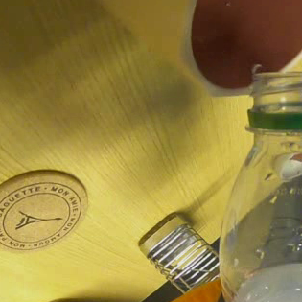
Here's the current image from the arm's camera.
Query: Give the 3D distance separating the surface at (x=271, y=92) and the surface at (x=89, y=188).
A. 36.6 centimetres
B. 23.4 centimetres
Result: B. 23.4 centimetres
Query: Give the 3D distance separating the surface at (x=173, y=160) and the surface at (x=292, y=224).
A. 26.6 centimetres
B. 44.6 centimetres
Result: A. 26.6 centimetres
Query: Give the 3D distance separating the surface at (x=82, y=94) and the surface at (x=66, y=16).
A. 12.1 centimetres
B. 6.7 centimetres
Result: B. 6.7 centimetres
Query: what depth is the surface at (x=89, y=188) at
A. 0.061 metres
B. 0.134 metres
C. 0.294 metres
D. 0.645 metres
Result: C. 0.294 metres
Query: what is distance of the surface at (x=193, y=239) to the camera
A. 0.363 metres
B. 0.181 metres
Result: A. 0.363 metres
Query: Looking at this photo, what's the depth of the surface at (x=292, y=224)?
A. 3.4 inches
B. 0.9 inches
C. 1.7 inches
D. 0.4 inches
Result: A. 3.4 inches
